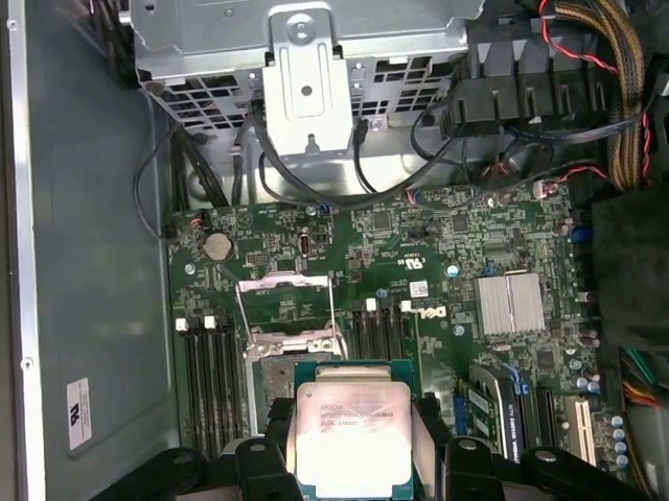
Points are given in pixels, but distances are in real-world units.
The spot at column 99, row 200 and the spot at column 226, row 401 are 16.4 centimetres apart.
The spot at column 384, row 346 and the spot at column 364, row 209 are 10.2 centimetres apart.
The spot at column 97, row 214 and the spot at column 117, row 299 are 5.0 centimetres apart.
